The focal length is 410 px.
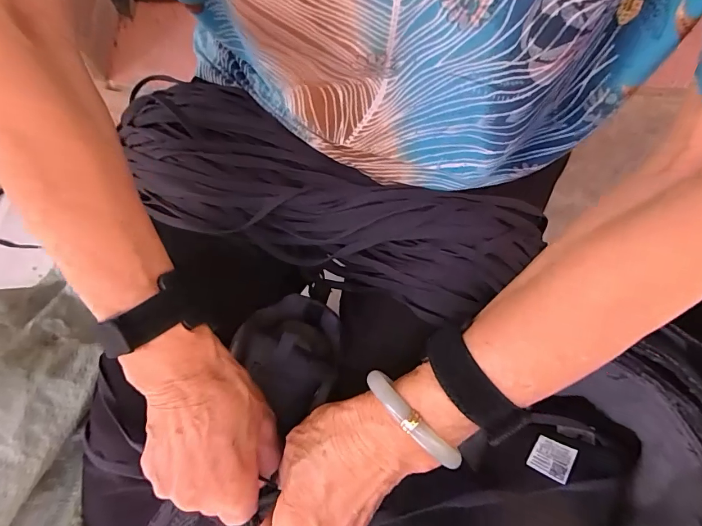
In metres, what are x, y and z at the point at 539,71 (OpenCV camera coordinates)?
(0.092, -0.094, 0.198)

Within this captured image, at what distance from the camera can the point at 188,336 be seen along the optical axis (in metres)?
0.230

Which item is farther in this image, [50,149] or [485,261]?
[485,261]

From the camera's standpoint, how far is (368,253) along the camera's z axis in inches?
13.01

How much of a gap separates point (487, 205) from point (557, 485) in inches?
7.90

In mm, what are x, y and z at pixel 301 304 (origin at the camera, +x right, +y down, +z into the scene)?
(-46, 38, 378)

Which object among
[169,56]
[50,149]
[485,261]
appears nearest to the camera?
[50,149]

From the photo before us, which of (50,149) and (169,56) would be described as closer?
(50,149)

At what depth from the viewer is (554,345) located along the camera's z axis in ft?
0.594

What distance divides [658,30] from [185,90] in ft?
1.070

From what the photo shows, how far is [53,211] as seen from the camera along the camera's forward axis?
0.672 feet

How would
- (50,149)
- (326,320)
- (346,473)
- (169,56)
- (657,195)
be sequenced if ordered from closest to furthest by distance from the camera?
(657,195), (50,149), (346,473), (326,320), (169,56)

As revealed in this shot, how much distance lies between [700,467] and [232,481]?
0.813ft

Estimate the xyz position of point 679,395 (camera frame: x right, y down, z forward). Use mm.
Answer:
(183, 74, 226)

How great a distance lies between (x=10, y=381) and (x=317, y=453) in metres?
0.433

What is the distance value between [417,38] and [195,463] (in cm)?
27.3

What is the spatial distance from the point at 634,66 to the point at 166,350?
27.7cm

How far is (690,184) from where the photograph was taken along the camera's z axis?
16.0 cm

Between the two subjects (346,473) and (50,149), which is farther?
(346,473)

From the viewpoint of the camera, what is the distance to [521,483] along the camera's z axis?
28.1 cm

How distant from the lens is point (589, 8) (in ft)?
0.538

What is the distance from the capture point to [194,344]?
232 millimetres

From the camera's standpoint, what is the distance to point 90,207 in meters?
0.209
